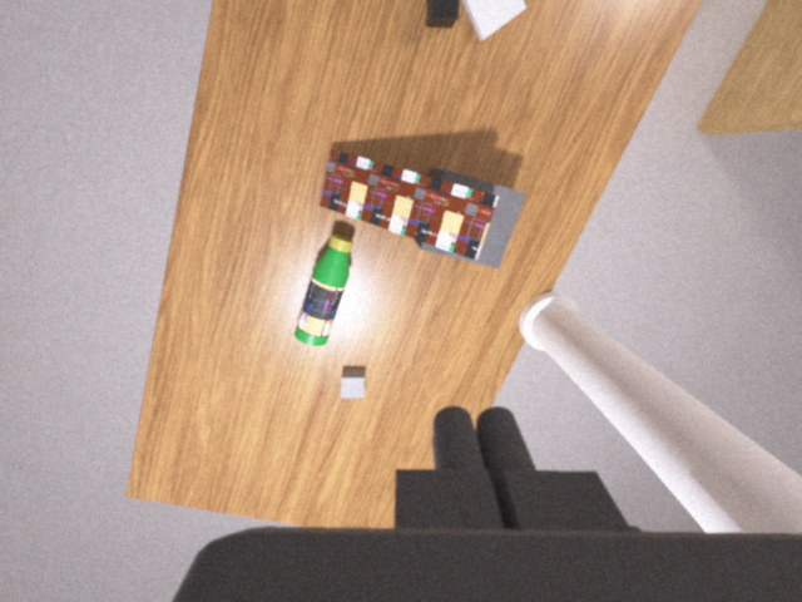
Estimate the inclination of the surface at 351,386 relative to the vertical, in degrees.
90

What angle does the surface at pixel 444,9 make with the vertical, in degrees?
89

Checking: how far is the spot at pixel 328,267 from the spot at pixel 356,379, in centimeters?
18

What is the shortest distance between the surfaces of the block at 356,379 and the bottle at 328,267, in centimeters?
6

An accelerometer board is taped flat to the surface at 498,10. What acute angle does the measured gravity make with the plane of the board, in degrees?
90

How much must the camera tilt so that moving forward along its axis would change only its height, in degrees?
21

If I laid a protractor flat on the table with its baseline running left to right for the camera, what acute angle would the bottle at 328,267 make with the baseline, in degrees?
70

